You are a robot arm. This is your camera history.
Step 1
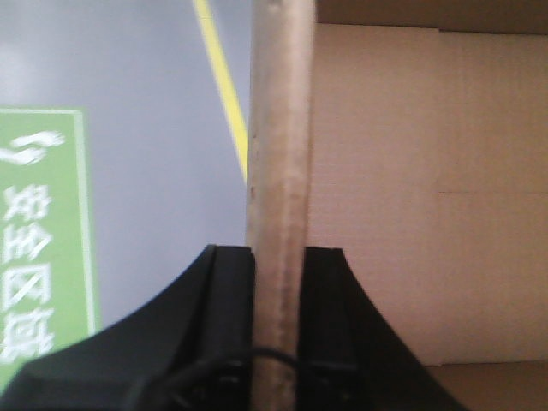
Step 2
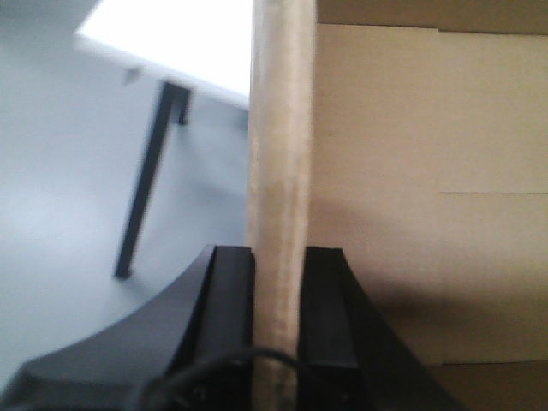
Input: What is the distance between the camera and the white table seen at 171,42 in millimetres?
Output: 705 millimetres.
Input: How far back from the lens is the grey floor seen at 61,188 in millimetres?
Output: 1321 millimetres.
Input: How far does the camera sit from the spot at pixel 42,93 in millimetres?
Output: 1541 millimetres.
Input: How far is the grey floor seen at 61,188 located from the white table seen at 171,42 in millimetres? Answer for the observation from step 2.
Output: 818 millimetres.
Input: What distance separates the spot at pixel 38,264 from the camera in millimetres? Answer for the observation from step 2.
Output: 1167 millimetres.
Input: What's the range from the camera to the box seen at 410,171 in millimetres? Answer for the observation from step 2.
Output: 316 millimetres.
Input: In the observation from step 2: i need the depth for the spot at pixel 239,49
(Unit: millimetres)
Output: 731 millimetres.
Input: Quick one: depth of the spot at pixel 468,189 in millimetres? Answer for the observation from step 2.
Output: 322 millimetres.
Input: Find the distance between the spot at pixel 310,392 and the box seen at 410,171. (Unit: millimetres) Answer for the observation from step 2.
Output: 264 millimetres.
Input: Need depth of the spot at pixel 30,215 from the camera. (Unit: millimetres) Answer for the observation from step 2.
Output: 1299 millimetres.
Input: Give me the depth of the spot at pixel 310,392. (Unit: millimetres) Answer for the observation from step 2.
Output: 76 millimetres.
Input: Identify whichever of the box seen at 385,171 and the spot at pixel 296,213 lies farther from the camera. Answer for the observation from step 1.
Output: The box seen at 385,171.
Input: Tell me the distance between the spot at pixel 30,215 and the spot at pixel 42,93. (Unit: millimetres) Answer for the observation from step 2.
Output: 499 millimetres.
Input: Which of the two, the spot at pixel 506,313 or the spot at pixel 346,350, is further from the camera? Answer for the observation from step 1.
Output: The spot at pixel 506,313.
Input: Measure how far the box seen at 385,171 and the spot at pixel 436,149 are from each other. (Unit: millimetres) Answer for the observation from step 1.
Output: 45 millimetres.
